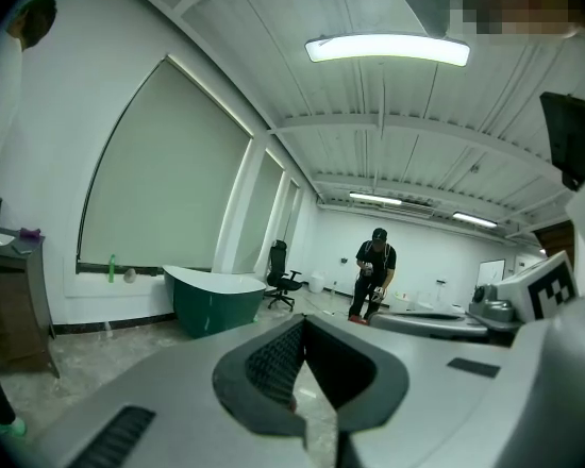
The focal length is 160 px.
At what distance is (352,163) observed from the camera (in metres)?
2.92

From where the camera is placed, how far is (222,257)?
6.946 ft

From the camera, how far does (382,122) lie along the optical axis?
148.6cm

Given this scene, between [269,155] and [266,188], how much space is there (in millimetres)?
595

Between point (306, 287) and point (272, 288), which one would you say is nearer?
point (272, 288)

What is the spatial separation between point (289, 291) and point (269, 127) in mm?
3522

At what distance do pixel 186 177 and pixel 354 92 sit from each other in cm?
213.8

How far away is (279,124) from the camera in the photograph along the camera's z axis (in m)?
2.18

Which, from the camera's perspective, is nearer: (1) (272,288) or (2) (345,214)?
(1) (272,288)

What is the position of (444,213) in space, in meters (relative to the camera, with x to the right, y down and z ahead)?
(4.195, -0.591, 3.392)

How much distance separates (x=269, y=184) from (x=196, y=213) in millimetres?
1481

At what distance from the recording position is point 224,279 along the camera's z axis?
6.502ft

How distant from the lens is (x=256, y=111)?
2.01 meters

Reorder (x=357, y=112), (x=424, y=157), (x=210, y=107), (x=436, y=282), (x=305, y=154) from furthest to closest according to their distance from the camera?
(x=436, y=282) > (x=305, y=154) > (x=424, y=157) > (x=357, y=112) > (x=210, y=107)

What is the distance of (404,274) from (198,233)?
495.4cm

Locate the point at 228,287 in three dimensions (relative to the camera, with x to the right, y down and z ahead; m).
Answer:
(-0.808, 0.669, 1.892)

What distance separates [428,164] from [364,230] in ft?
8.78

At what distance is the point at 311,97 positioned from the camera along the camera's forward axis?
1678mm

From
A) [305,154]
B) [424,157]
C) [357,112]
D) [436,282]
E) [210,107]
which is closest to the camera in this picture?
[210,107]

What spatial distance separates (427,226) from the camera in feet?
12.60

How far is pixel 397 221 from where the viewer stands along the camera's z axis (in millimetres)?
4195

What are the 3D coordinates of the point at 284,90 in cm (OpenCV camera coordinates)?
(-12.6, -182.7, 165.6)

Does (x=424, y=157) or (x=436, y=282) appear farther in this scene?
(x=436, y=282)
